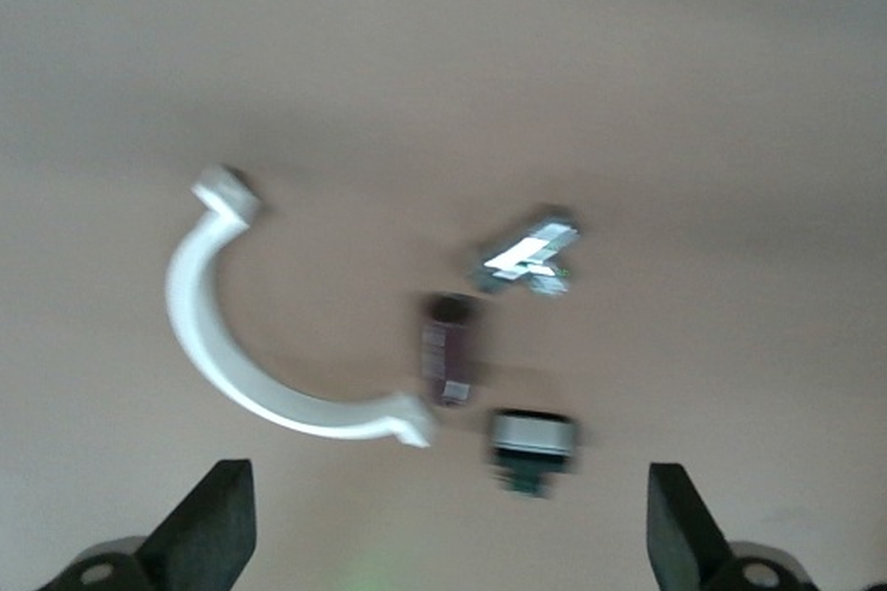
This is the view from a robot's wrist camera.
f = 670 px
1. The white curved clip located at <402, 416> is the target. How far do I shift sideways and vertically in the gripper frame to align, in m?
left by 0.046 m, down by 0.063 m
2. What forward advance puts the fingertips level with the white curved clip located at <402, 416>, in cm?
approximately 24.2 cm
